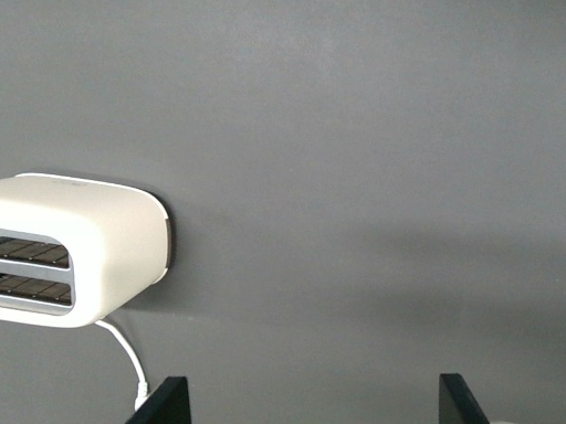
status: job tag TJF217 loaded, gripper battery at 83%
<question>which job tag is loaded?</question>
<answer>The loaded job tag is TJF217.</answer>
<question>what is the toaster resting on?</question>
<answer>The toaster is on a plain, flat surface.</answer>
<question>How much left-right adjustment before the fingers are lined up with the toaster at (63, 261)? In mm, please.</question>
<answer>283 mm to the left</answer>
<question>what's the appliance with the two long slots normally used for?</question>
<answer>It's normally used for toasting slices of bread.</answer>
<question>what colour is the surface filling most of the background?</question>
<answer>Plain grey</answer>
